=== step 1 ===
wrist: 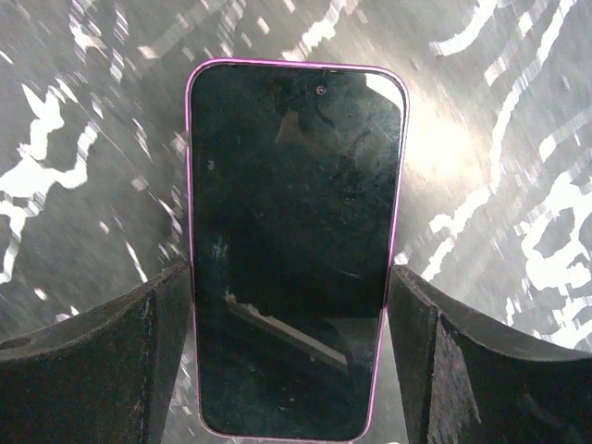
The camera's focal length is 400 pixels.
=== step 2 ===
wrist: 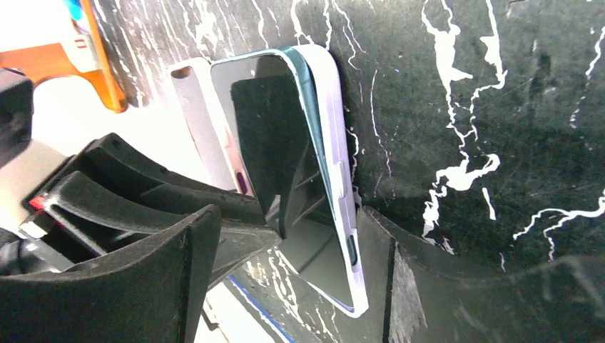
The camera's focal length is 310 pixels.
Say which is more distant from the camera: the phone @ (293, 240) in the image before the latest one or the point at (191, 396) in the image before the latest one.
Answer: The point at (191, 396) in the image before the latest one
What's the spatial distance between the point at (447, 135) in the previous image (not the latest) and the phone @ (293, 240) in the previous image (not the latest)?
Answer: 6.5cm
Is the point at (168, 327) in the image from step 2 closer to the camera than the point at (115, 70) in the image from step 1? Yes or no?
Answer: Yes
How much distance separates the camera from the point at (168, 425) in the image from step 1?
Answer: 17.4cm
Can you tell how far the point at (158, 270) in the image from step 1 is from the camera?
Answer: 15.3cm
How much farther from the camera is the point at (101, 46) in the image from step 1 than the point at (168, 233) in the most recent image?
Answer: 2.8cm
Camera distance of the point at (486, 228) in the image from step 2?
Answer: 10.3cm
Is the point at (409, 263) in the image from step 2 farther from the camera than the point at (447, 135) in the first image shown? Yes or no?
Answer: No
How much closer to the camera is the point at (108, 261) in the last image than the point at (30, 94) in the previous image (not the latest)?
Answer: 5.7cm
